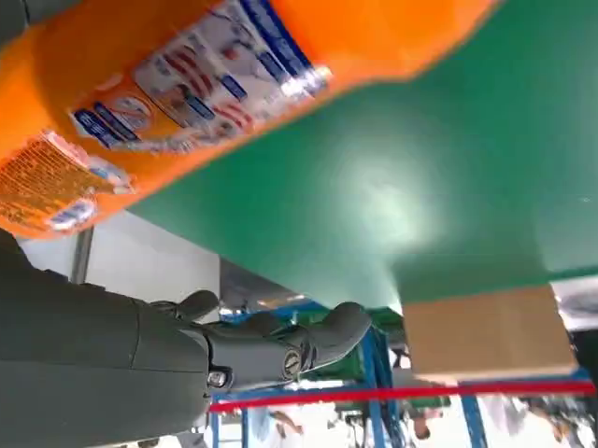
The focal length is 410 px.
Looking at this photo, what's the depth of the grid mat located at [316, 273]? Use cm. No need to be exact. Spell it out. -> Not visible.
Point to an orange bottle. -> [184, 85]
